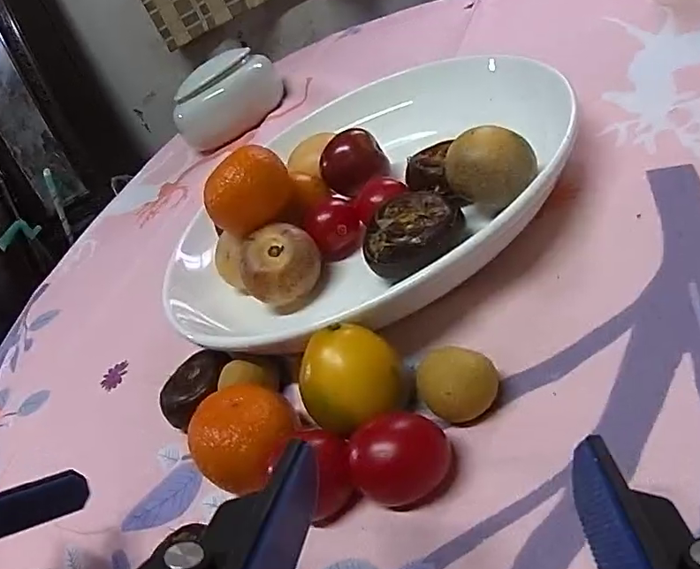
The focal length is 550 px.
Q: distance from camera to the point at (680,253) (inches)? No need to be exact. Leave out the unit.
A: 7
Q: Tell me the distance between the camera and the point at (160,461). In inches, please. No need to be exact. Leave out the unit.
A: 10
Q: Kindly provide the distance between the point at (282,12) and the point at (396,82). In inches, please. No need to be exact. Leave out the unit.
A: 40
Q: Is the distance from the camera to the point at (396,82) greater than the distance to the point at (531,362)? Return a boolean.
A: true
Q: distance from camera to the point at (308,0) (inches)? No need to be exact. Leave out the unit.
A: 46
